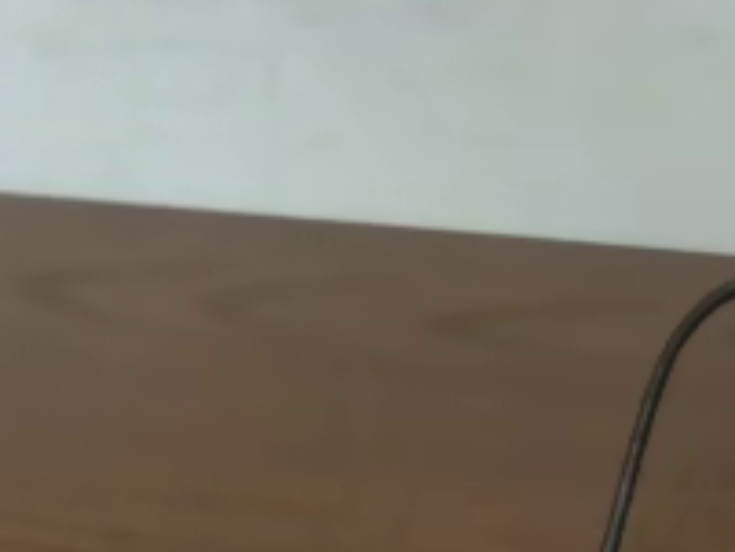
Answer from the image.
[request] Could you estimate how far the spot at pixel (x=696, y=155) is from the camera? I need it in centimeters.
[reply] I'd estimate 58.6 cm.
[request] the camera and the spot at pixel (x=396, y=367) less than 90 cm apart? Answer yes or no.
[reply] yes
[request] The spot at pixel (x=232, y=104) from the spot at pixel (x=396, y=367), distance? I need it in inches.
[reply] That's roughly 8.1 in.
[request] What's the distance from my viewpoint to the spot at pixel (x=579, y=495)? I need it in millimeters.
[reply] 410 mm or so.
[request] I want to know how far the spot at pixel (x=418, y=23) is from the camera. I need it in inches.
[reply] About 23.8 in.
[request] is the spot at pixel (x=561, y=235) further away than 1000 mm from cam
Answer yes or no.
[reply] no
